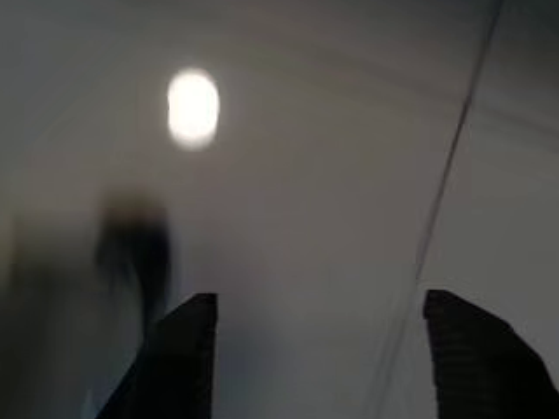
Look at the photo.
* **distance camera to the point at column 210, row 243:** 0.616 metres
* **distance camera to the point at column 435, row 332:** 0.100 metres
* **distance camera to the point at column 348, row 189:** 0.625 metres
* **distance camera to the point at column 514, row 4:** 0.631 metres
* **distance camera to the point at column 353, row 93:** 0.619 metres
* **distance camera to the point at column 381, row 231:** 0.631 metres
